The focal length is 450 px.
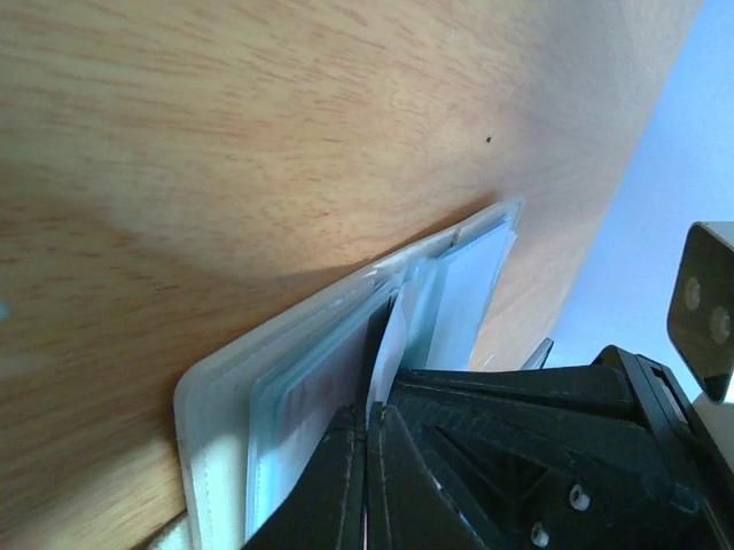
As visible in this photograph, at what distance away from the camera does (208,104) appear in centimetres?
6.2

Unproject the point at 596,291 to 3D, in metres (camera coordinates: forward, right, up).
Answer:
(0.637, 0.333, -0.028)

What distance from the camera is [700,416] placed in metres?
0.150

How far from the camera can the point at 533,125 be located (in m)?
0.183

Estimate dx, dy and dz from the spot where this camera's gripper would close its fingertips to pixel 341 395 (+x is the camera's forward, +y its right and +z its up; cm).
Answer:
(2.7, -0.7, 0.0)

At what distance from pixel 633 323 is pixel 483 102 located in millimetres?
607

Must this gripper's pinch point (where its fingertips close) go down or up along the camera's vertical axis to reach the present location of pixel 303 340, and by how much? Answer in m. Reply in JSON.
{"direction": "up", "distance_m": 0.018}

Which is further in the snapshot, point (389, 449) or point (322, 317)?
point (322, 317)

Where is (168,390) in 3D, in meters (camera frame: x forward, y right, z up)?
(0.077, -0.034, -0.021)

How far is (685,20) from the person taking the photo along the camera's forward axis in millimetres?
435

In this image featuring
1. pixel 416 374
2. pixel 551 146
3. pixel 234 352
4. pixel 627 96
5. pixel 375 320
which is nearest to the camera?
pixel 234 352

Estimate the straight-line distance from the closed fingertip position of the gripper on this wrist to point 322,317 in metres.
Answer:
0.027

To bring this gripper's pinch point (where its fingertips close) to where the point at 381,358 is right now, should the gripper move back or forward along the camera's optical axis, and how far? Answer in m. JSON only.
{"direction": "forward", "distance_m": 0.035}

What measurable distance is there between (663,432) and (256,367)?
123mm

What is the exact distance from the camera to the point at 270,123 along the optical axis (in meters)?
0.072

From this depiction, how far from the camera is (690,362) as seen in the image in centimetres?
13.4

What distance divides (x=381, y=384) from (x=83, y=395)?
8.6cm

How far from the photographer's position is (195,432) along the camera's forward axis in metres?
0.081

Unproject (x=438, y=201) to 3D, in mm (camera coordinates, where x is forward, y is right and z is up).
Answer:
(137, 23, 22)

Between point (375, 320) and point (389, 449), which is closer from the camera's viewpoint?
point (389, 449)

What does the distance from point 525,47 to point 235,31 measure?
0.377ft

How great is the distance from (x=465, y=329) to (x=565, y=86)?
0.117 m

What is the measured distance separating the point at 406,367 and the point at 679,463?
0.082 metres

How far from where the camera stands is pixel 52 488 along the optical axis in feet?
0.218

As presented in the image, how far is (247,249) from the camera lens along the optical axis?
79 mm

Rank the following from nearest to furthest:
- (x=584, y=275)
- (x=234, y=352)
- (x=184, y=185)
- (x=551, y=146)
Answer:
(x=184, y=185) < (x=234, y=352) < (x=551, y=146) < (x=584, y=275)

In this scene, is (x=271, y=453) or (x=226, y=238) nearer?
(x=226, y=238)
